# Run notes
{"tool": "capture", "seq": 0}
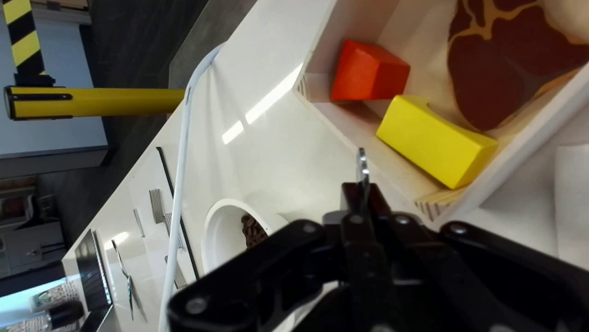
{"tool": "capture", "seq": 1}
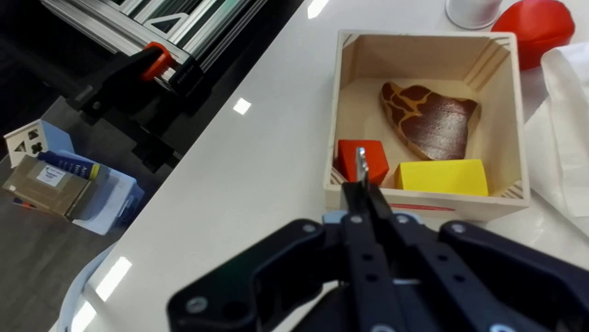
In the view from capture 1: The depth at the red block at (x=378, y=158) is 25.2 centimeters.
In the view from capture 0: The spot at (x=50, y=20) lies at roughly 391.0 centimeters from the camera.
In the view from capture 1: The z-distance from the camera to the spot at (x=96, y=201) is 108.8 centimeters.
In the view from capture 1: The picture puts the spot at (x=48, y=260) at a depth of 118.8 centimeters.
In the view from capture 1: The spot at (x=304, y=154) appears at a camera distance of 30.4 centimeters.
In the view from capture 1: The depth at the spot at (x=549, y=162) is 26.3 centimeters.
